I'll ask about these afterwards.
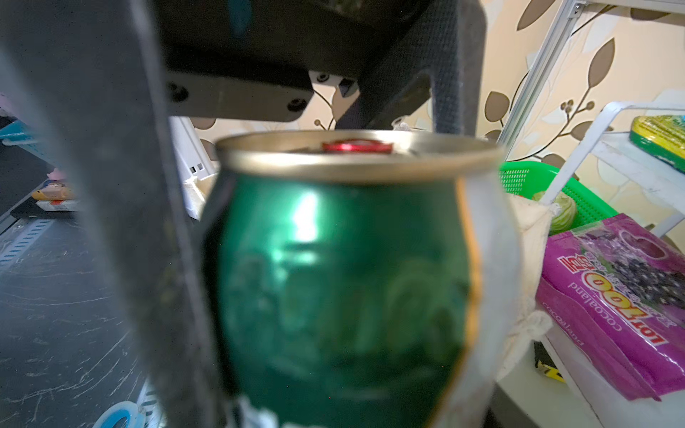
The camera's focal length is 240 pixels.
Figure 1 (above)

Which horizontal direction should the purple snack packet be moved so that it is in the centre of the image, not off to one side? left
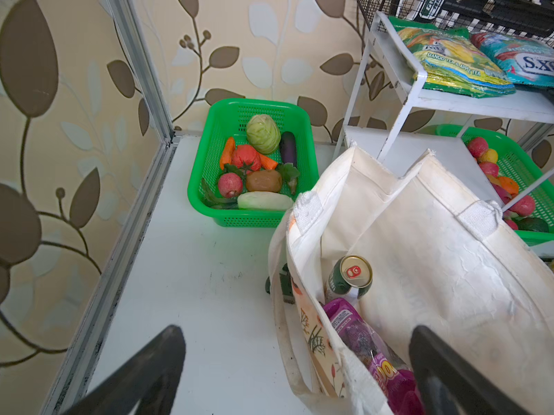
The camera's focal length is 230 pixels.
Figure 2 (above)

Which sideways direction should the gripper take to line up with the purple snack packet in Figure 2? right
